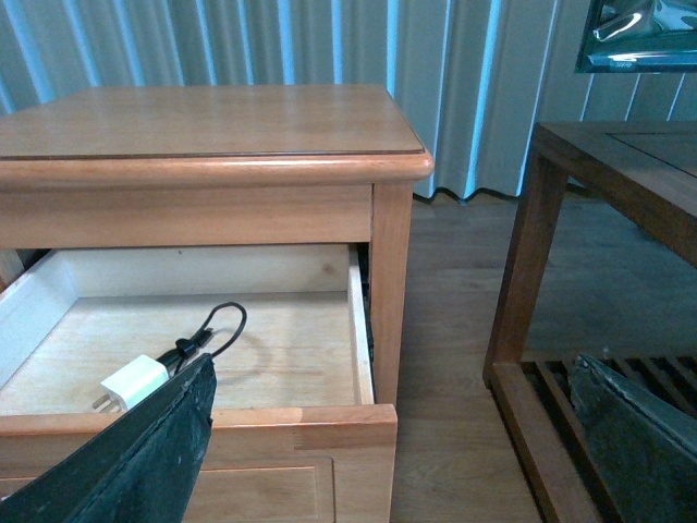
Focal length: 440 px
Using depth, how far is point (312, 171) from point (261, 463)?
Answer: 0.233 m.
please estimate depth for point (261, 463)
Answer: 0.263 m.
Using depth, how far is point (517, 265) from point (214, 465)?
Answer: 0.544 m.
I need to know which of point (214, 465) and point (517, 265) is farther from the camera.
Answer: Point (517, 265).
